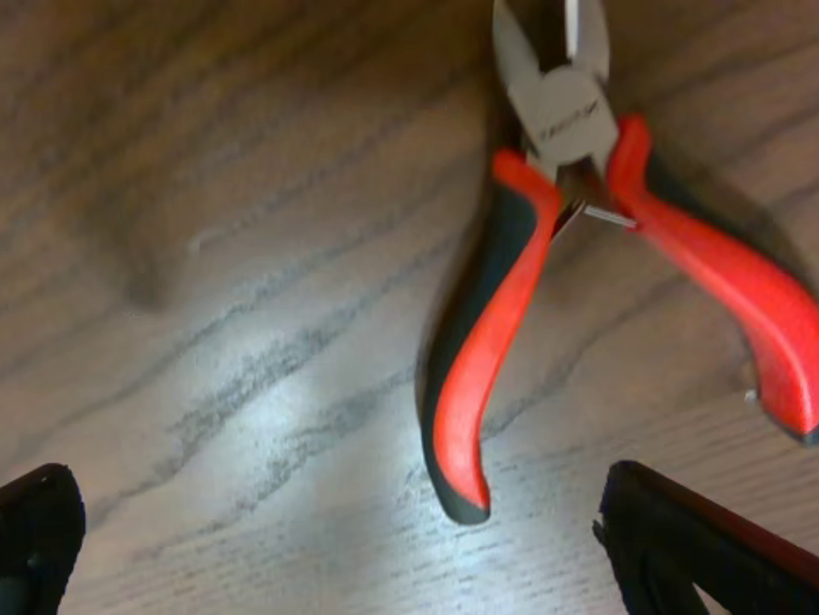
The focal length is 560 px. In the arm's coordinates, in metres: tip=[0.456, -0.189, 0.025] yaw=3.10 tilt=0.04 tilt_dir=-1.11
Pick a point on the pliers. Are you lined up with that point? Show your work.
Pliers: pixel (577, 135)
Where the gripper would land: (334, 401)
Offset right in the picture ≈ 0.040 m
Offset up in the picture ≈ 0.060 m
Picture right, in the arm's axes = (cos(yaw), sin(yaw)) = (cos(3.10), sin(3.10)) = (-0.999, 0.042)
Picture up, in the arm's axes = (-sin(yaw), cos(yaw)) = (-0.042, -0.999)
Move = offset right × picture right + offset up × picture up = 0.040 × (-0.999, 0.042) + 0.060 × (-0.042, -0.999) = (-0.042, -0.058) m
Goal = tip + move = (0.456, -0.189) + (-0.042, -0.058) = (0.414, -0.247) m
Length of the move = √((-0.042)² + (-0.058)²) = 0.072 m
Lined up (within 0.02 m)? 0.072 ≥ 0.02, so no
